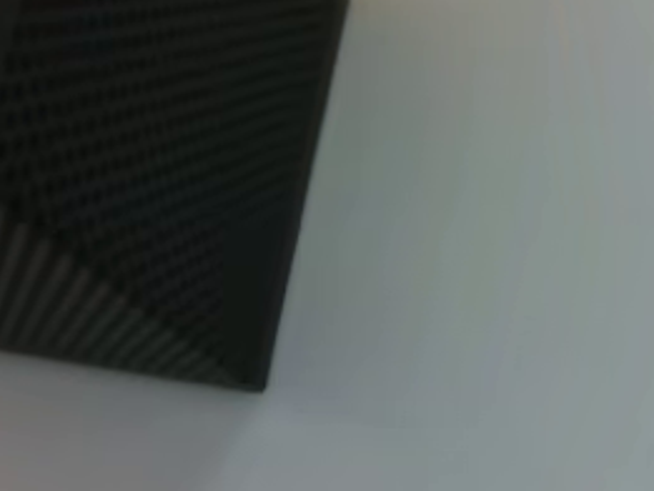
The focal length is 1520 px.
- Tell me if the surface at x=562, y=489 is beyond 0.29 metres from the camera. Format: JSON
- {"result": false}
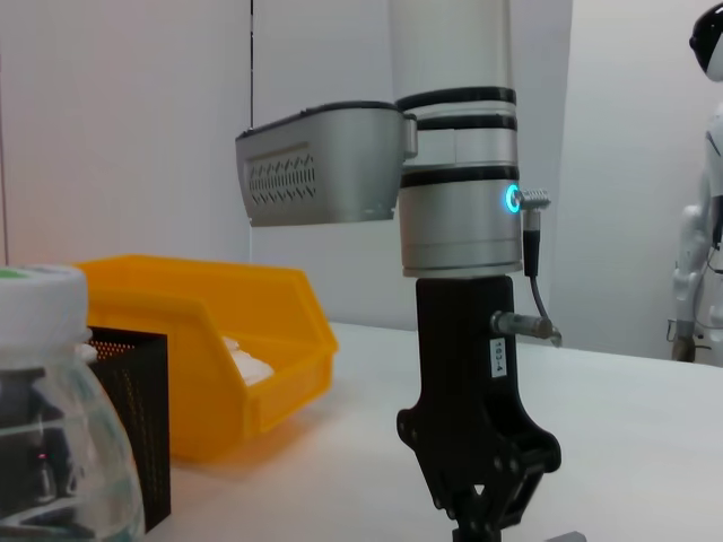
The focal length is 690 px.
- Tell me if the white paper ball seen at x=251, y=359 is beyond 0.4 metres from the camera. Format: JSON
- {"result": true}
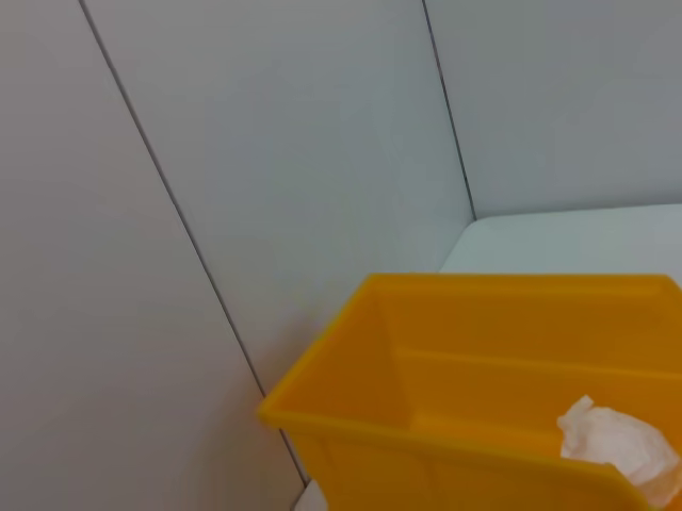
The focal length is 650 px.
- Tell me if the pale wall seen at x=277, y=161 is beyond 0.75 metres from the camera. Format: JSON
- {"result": false}
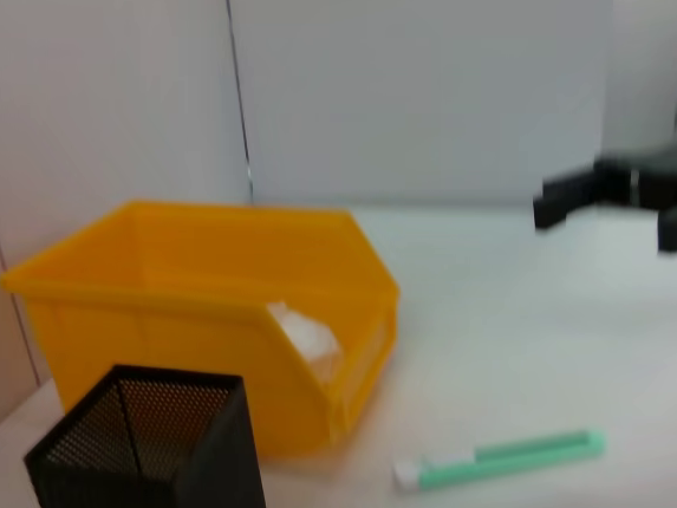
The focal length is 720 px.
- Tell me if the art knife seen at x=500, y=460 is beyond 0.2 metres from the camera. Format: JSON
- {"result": true}
